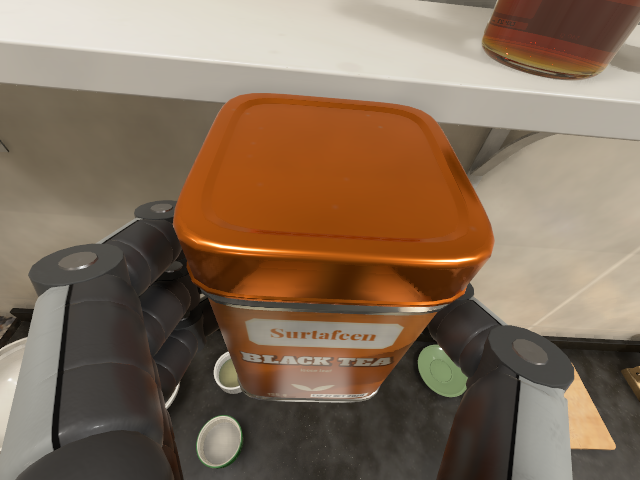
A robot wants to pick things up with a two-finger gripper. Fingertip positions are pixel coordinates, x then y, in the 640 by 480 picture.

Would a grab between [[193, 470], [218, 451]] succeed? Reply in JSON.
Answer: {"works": true}

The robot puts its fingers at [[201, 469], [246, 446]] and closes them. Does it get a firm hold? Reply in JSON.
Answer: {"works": true}

